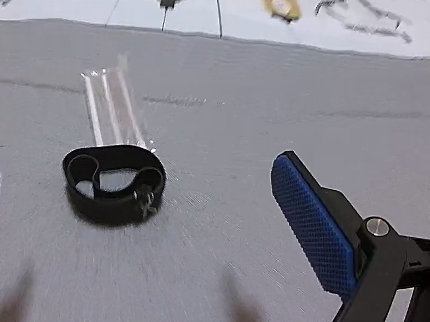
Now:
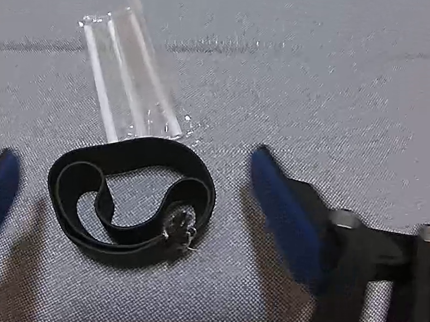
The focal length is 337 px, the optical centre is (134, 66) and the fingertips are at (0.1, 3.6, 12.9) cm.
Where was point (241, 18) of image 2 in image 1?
[198, 82]
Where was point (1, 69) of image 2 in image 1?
[18, 98]
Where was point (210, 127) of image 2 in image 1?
[166, 148]
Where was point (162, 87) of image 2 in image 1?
[137, 121]
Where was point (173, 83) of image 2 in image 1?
[144, 120]
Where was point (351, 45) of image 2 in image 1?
[275, 106]
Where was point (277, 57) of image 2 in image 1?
[219, 110]
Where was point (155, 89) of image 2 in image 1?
[132, 122]
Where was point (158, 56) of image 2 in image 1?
[136, 101]
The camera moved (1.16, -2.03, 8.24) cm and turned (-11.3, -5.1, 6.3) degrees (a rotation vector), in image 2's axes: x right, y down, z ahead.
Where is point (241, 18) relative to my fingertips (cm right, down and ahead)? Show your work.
Match in image 1: (198, 82)
Lens distortion: too large to triangulate
Depth by eye ≈ 20.2 cm
Right of the camera ≈ 6.7 cm
Down from the camera ≈ -3.0 cm
Offset = (right, down, depth) - fingertips = (6.7, -3.0, 20.2) - (0.1, 3.6, 12.9) = (6.6, -6.6, 7.3) cm
Is that point where the fingertips would close? no
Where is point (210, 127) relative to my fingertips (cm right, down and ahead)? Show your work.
Match in image 1: (166, 148)
Lens distortion: small
Corrected for the turn = (166, 148) rotated by (11.3, 5.1, -6.3) degrees = (200, 75)
Parallax in y = 75 - 127 = -52 px
Pixels from centre = 75 - 66 = 9 px
Depth = (focal length × move down - pixels from centre × move ahead) / parallax = (337 × (-2.03) - 9 × 8.24) / (-52) = (-684.11 - 74.16) / (-52) = -758.27 / (-52) = 14.6 cm
Right of the camera = (x - centre x) × depth / focal length = (210 - 134) × 14.6 / 337 = 3.3 cm
Down from the camera = (y - centre y) × depth / focal length = (127 - 66) × 14.6 / 337 = 2.6 cm
Offset = (right, down, depth) - fingertips = (3.3, 2.6, 14.6) - (0.1, 3.6, 12.9) = (3.2, -1.0, 1.7) cm
Is that point where the fingertips would close? no
